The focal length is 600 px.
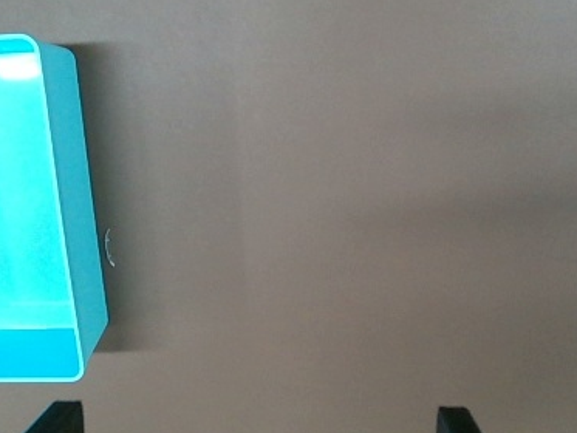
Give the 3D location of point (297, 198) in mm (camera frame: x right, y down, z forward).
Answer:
(10, -19, 626)

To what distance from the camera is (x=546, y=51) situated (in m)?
0.58

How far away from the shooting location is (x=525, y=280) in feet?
2.09

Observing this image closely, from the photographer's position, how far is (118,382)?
0.69m

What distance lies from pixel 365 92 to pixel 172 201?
0.754 feet

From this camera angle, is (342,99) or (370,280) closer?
(342,99)

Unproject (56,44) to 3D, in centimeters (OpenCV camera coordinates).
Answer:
(-23.2, -17.2, 60.0)

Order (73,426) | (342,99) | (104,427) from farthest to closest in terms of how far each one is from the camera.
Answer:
(104,427) → (342,99) → (73,426)

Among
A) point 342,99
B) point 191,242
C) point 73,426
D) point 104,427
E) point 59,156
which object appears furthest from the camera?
point 104,427

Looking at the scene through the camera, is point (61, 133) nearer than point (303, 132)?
Yes

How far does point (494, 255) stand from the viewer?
632 mm

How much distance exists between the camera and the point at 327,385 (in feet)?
2.22

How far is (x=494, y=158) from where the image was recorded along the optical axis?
1.995 ft

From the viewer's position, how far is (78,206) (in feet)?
1.96

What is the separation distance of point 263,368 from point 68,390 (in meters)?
0.23

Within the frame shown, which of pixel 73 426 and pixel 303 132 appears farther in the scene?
pixel 303 132

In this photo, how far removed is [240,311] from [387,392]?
19.0 cm

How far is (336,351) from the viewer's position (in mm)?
666

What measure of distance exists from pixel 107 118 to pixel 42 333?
0.25 meters

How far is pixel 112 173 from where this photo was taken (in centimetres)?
62.9

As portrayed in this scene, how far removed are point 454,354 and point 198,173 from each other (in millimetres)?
342

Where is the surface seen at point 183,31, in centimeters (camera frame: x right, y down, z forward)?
(-10.4, -18.2, 59.1)

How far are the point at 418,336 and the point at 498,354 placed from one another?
93 mm
